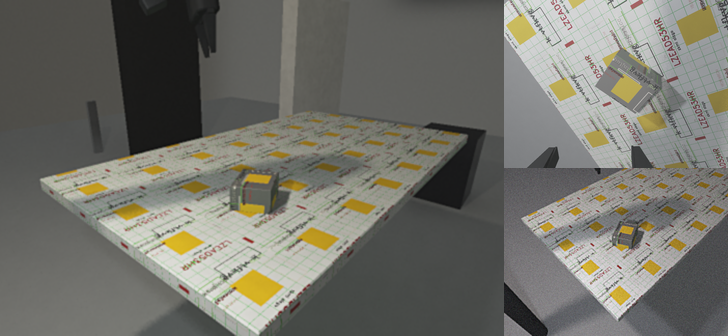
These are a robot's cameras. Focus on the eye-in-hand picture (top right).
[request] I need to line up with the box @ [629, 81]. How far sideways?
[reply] Should be 3.3 cm to the right.
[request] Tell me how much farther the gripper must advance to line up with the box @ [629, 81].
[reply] 23.6 cm in the pointing direction.
